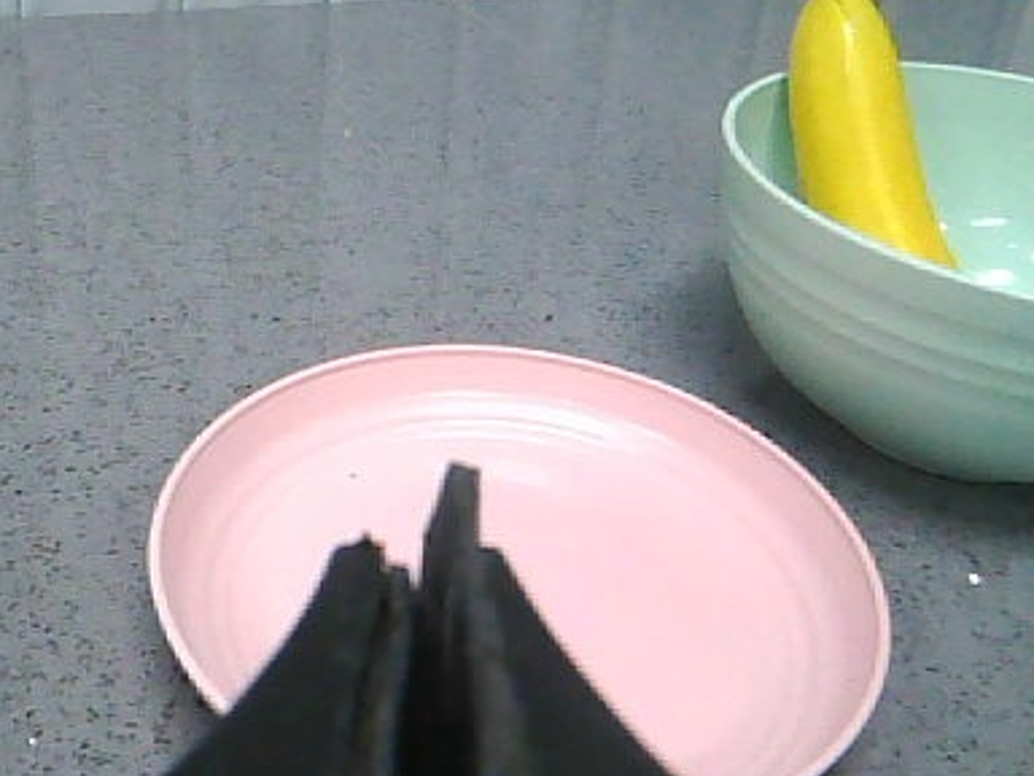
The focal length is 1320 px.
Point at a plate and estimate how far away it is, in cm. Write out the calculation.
Location: (704, 580)
Endpoints: (166, 484), (890, 639)
Apparent span = sqrt((890 - 166)^2 + (639 - 484)^2) = 740 px
Physical span: about 19.4 cm
Depth = focal length * physical span / apparent span = 1320 * 19.4 / 740 = 34.6 cm
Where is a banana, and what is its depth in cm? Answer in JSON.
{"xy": [852, 127], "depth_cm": 46.7}
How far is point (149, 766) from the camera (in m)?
0.31
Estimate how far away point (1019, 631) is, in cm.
38.2
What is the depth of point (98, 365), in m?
0.46
